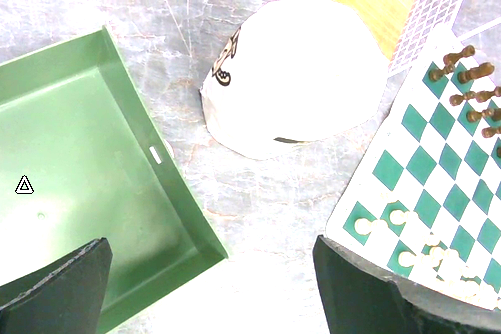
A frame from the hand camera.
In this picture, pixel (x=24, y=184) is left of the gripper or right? Left, I think.
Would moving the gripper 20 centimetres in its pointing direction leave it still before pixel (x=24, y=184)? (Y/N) N.
